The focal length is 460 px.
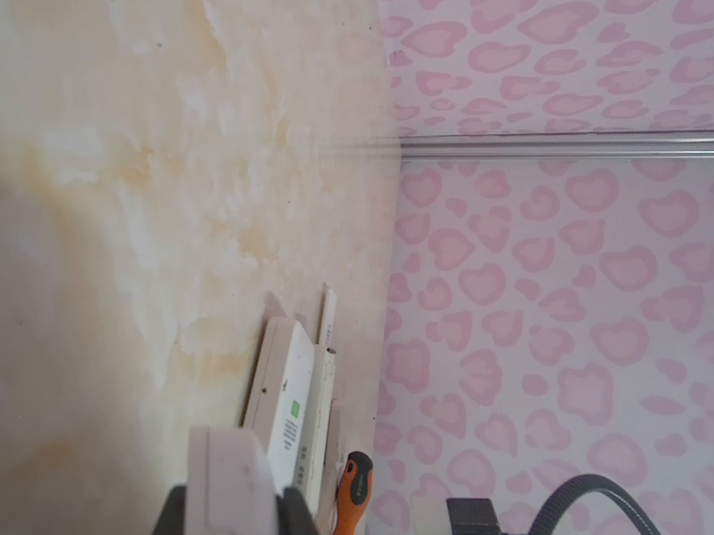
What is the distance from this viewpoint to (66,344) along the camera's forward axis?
9.6cm

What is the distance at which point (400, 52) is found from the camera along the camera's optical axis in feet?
2.149

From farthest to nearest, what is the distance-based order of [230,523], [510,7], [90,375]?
[510,7]
[90,375]
[230,523]

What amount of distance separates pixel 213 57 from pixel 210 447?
0.430 feet

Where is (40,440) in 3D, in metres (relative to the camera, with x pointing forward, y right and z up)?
(0.090, -0.071, -0.037)

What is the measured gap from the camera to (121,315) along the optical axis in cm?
11.6

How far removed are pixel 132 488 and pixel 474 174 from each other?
2.864 ft

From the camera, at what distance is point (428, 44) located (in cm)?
64.0

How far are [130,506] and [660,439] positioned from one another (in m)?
0.889

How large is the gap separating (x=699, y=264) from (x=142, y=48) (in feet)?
3.070

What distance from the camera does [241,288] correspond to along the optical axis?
199 millimetres

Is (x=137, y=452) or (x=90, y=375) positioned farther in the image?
(x=137, y=452)

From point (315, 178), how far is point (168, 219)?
0.180 m

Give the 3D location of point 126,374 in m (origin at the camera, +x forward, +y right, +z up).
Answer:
(0.121, -0.066, -0.029)

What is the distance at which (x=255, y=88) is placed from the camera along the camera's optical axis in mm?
196

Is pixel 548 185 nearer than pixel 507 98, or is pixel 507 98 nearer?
pixel 507 98

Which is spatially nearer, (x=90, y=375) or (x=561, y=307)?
(x=90, y=375)

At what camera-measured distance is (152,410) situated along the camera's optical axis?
5.35 inches

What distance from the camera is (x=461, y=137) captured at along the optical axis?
902 mm

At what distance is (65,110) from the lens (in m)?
0.089

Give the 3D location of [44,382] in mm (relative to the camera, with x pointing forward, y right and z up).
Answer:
(90, -70, -25)

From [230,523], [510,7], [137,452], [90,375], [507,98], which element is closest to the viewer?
[230,523]

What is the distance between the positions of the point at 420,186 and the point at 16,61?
0.886m
